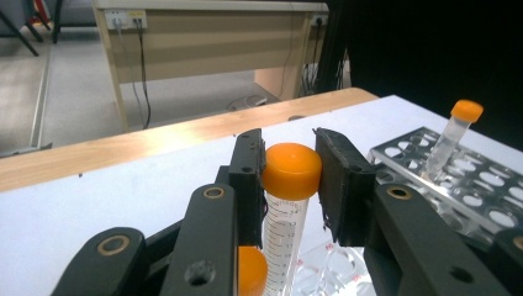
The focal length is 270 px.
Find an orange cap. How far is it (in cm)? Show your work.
Position in the image: (468, 110)
Opposite edges: (463, 120), (471, 102)
Size in pixels = √((471 - 463)² + (120 - 102)²) = 20 px
Real size ≈ 1.8 cm
Depth = focal length × real size / size in pixels = 270 × 1.8 / 20 = 24.3 cm
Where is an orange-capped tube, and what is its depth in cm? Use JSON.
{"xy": [291, 174], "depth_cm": 9.0}
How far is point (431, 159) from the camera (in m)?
0.260
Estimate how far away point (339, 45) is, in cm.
140.3
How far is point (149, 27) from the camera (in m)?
1.295
